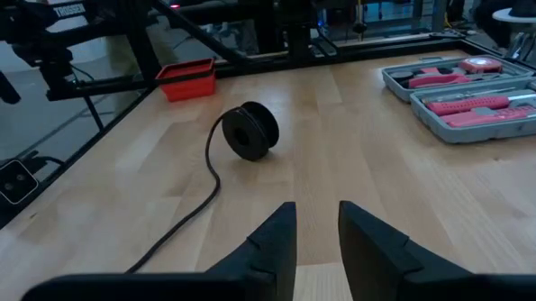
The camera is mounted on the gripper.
Q: Must the end effector translate rightward to align with the open grey tool case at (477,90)?
A: Yes.
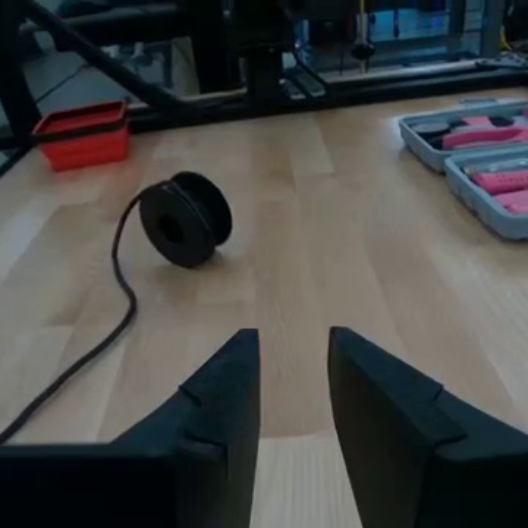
Q: Must the end effector translate rightward to align with the black spool at (185,220)?
A: No.
